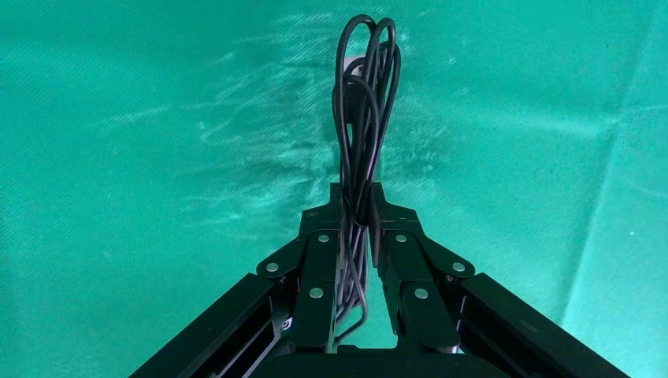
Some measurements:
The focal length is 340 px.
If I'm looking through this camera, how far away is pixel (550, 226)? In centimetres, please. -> 22.0 centimetres
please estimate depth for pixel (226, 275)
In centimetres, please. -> 19.3 centimetres
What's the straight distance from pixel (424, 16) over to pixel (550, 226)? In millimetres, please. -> 152 millimetres
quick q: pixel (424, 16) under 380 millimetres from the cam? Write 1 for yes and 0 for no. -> 1
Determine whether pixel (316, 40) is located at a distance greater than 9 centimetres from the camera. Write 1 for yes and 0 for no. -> 1
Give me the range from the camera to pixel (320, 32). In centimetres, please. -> 17.0 centimetres
